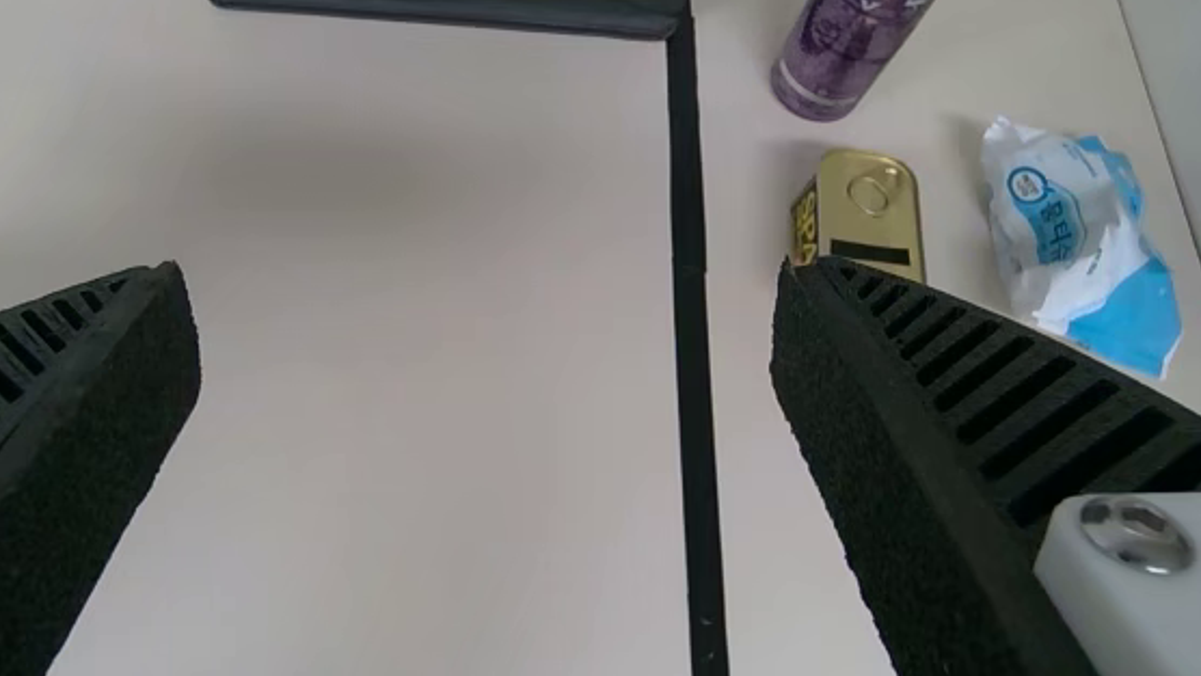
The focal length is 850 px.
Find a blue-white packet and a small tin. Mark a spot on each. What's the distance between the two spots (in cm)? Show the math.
Blue-white packet: pixel (1085, 275), depth ≈ 42.2 cm
Small tin: pixel (858, 208), depth ≈ 44.8 cm
Gap across the image ≈ 11.1 cm
Depth gap = 44.8 - 42.2 = 2.6 cm
Total distance = √(gap across the image² + depth gap²) = √(11.1² + 2.6²) = 11.4 cm
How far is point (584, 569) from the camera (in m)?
0.404
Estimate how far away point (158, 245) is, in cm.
45.6
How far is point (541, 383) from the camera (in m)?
0.440
